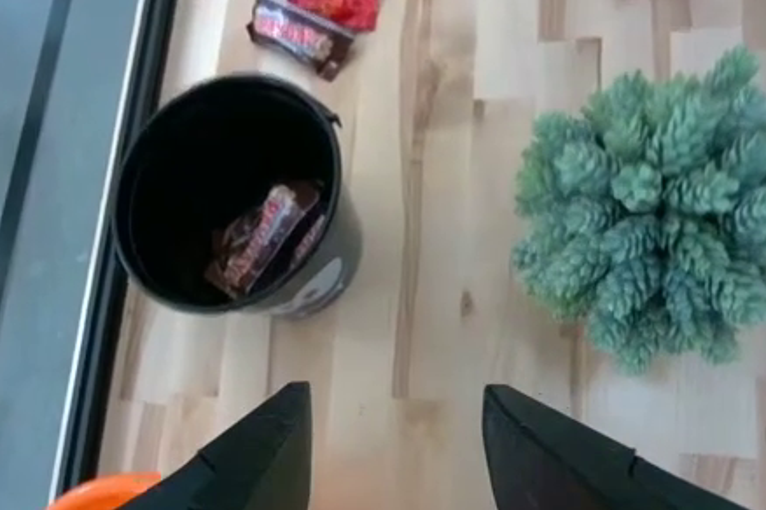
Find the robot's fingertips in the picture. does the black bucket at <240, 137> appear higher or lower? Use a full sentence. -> In the picture, the black bucket at <240, 137> appears higher than the robot's fingertips.
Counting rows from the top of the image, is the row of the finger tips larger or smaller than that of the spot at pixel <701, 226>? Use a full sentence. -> The row number is larger for the finger tips.
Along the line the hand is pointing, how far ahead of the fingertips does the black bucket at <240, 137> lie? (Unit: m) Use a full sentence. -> For the fingertips to be even with the black bucket at <240, 137>, the arm must advance 0.30 m.
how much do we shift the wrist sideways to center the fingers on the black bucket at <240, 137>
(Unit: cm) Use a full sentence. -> Measured left/right from the fingertips, the black bucket at <240, 137> sits 8 cm to the left.
